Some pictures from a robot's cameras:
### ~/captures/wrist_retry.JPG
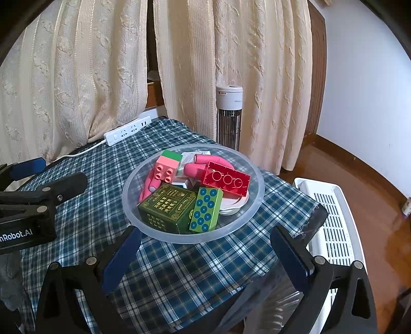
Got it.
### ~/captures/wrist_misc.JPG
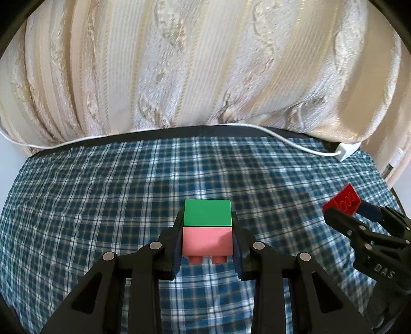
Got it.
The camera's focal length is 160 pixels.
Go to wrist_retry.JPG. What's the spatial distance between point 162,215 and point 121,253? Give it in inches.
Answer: 4.1
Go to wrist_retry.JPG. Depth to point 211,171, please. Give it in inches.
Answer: 8.1
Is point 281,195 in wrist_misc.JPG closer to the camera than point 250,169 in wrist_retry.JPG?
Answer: Yes.
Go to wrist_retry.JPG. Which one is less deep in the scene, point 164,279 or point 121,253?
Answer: point 121,253
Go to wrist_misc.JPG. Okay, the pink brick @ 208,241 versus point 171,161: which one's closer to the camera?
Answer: pink brick @ 208,241
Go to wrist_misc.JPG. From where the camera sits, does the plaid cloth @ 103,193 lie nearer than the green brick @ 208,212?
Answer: No.
